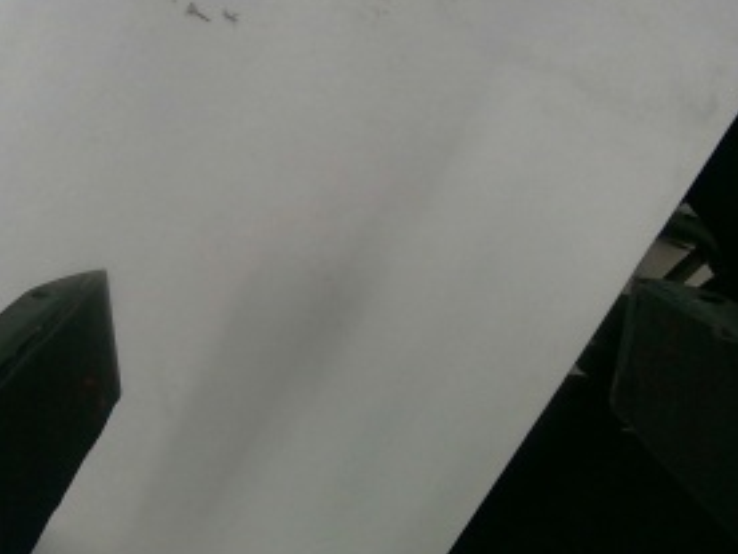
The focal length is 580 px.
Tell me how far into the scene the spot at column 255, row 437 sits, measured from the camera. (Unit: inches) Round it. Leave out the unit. 9
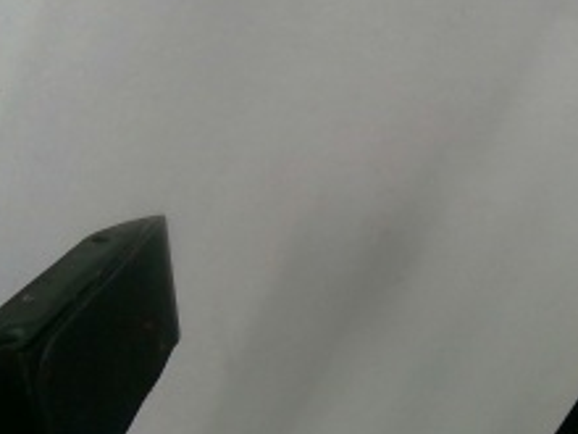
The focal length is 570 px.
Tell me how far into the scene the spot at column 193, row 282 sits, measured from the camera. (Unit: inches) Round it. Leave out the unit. 8
